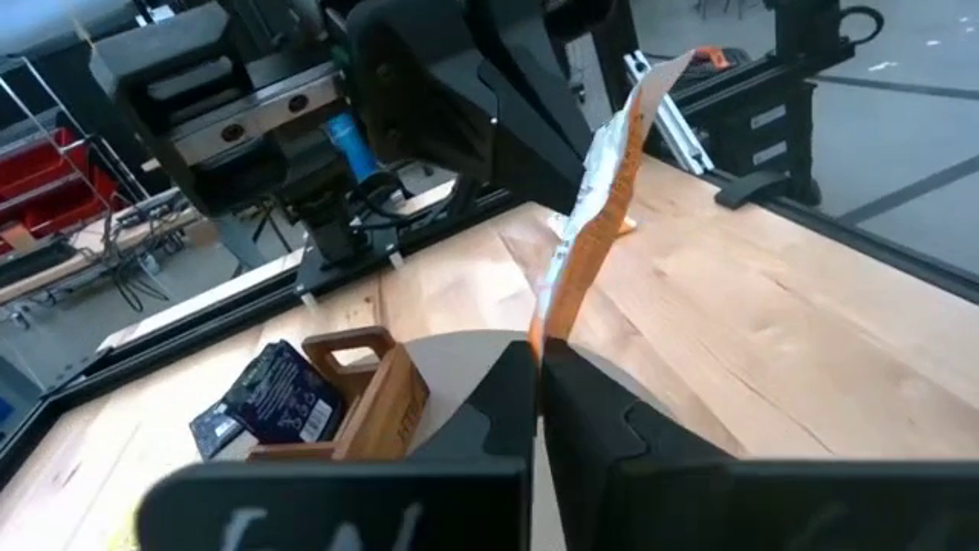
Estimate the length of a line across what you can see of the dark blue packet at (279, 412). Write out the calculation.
Physical size ≈ 6.0 cm
Endpoints: (258, 438), (316, 371)
Size in the image = √((316 − 258)² + (438 − 371)²) = 89 px
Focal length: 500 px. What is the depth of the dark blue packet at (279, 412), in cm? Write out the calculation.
Distance from the camera = focal length × physical size ÷ size in the image = 500 × 6.0 ÷ 89 = 33.7 cm
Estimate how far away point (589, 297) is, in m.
0.384
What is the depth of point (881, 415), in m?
0.230
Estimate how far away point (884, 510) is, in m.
0.034
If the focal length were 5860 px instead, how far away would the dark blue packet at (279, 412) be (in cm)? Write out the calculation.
Distance from the camera = focal length × physical size ÷ size in the image = 5860 × 6.0 ÷ 89 = 395.1 cm
